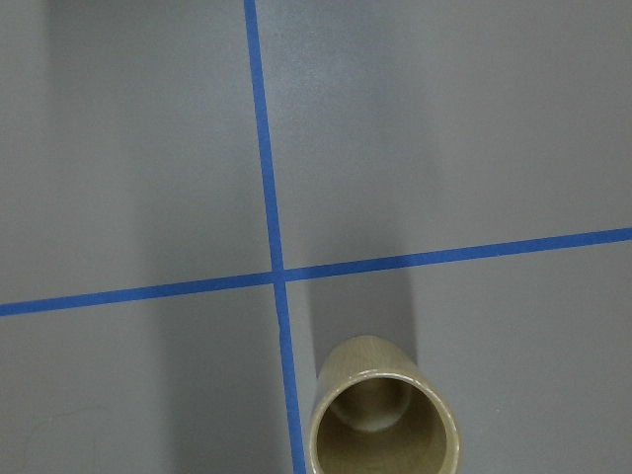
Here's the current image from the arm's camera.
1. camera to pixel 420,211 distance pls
0.376 metres
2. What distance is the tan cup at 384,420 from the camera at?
0.358 metres
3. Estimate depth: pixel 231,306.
0.378 metres
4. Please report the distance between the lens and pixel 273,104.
0.388 metres
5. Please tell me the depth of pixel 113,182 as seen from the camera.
0.390 metres
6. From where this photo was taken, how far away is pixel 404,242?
0.374 metres
